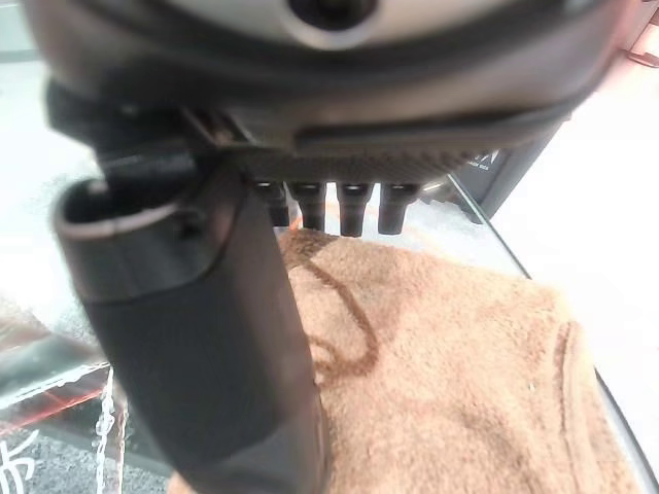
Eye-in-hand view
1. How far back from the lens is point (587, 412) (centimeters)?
roughly 15.8 cm
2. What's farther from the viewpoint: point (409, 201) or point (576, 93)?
point (409, 201)
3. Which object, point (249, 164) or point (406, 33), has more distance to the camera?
point (249, 164)
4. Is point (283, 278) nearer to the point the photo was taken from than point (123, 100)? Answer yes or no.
no
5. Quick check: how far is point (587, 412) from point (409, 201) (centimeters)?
roughly 15.1 cm
